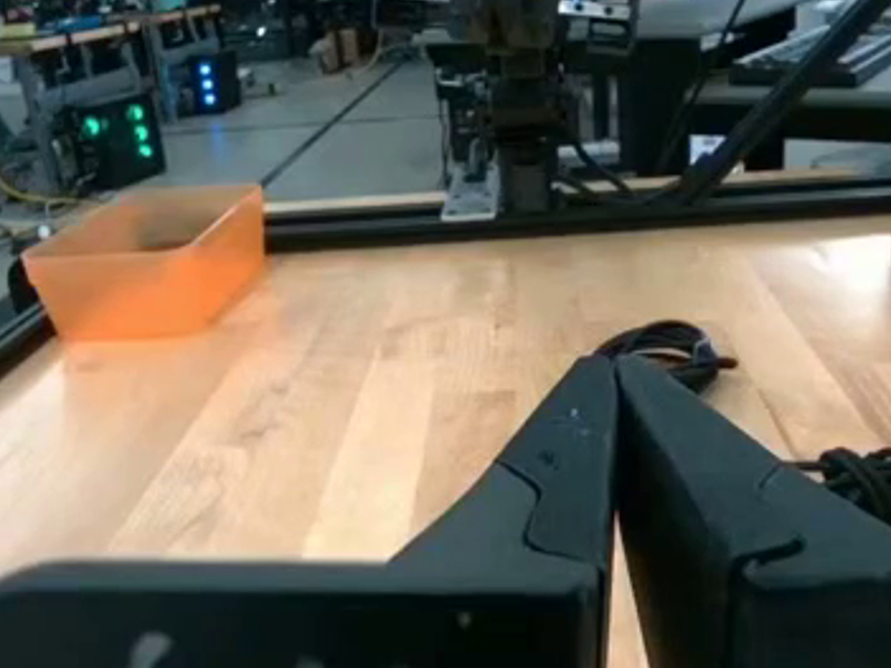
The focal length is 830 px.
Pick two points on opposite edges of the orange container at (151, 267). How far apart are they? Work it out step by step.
Actual span ≈ 18.1 cm
Opposite edges: (27, 269), (262, 257)
Span in the image = √((262 - 27)² + (269 - 257)²) = 235 px
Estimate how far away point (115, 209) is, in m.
0.70
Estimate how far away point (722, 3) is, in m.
1.35
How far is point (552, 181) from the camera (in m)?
0.77
